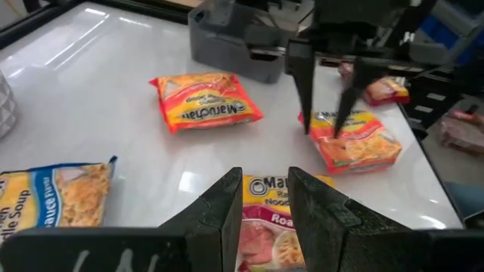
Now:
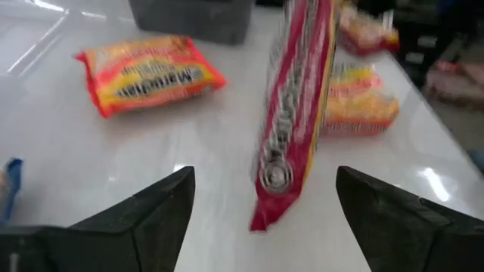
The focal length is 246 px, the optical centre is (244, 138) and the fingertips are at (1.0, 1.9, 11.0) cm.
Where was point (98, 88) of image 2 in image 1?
[168, 110]
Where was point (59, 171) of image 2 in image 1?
[136, 169]
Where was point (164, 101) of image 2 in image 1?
[215, 125]
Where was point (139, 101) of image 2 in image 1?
[197, 123]
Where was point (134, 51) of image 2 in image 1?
[195, 83]
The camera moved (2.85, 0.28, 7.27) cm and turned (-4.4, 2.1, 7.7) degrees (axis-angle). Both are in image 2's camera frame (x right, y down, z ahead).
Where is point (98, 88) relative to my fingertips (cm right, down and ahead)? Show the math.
Same point in image 1: (168, 110)
Lens distortion: small
Without the rotation = (168, 110) rotated by (4.4, -2.1, -7.7) degrees = (153, 102)
Disparity in x = 153 - 98 = 55 px
Pixels from centre = 153 - 244 = -91 px
Depth = (focal length * move right - pixels from centre * move ahead) / disparity = (246 * 2.85 - (-91) * 7.27) / 55 = (701.1 - (-661.57)) / 55 = 1362.67 / 55 = 24.8 cm
Right of the camera ~ -14.9 cm
Down from the camera ~ -5.1 cm
From the fingertips = (right, down, depth) - fingertips = (-14.9, -5.1, 24.8) - (1.0, 1.9, 11.0) = (-15.9, -7.0, 13.8) cm
Between the fingers? no
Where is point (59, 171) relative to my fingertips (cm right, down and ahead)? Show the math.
Same point in image 1: (136, 169)
Lens distortion: small
Without the rotation = (136, 169) rotated by (4.4, -2.1, -7.7) degrees = (130, 165)
Disparity in x = 130 - 59 = 71 px
Pixels from centre = 130 - 244 = -114 px
Depth = (focal length * move right - pixels from centre * move ahead) / disparity = (246 * 2.85 - (-114) * 7.27) / 71 = (701.1 - (-828.78)) / 71 = 1529.88 / 71 = 21.5 cm
Right of the camera ~ -16.4 cm
Down from the camera ~ 3.0 cm
From the fingertips = (right, down, depth) - fingertips = (-16.4, 3.0, 21.5) - (1.0, 1.9, 11.0) = (-17.4, 1.1, 10.5) cm
Between the fingers? no
